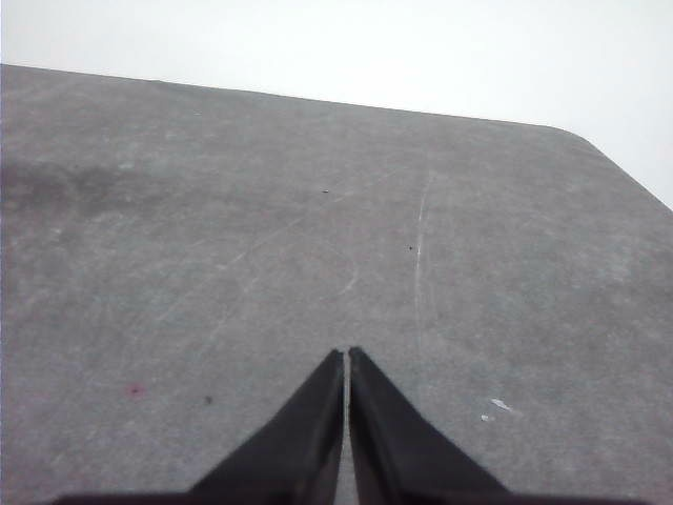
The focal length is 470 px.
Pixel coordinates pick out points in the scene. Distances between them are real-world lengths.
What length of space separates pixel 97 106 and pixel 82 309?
368 millimetres

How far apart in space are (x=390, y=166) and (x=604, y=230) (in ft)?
0.72

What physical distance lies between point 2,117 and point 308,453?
0.58m

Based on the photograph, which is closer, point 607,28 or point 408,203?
point 408,203

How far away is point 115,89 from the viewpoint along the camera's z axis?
2.029 ft

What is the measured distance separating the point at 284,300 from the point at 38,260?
0.543 ft

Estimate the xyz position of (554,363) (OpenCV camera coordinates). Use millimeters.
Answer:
(130, 70, 296)

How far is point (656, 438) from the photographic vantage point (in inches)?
10.16

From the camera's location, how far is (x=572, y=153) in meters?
0.63

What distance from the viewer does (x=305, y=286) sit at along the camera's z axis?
0.33 meters

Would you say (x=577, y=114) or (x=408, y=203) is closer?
(x=408, y=203)

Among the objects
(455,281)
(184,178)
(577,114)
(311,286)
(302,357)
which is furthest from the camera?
(577,114)

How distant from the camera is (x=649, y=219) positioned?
488 millimetres

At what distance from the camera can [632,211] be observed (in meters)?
0.50

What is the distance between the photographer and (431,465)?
0.07 metres

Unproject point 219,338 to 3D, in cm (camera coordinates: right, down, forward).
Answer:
(-7.4, 5.1, 27.9)

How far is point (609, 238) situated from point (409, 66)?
0.36 m

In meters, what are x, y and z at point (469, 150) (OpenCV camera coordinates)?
(0.154, -0.125, 0.593)

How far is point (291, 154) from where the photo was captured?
51.6cm

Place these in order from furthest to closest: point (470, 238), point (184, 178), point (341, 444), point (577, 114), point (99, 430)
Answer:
1. point (577, 114)
2. point (184, 178)
3. point (470, 238)
4. point (99, 430)
5. point (341, 444)

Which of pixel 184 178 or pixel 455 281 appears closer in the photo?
pixel 455 281

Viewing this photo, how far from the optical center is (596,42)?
64.3cm

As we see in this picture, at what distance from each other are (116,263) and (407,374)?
20.7 centimetres
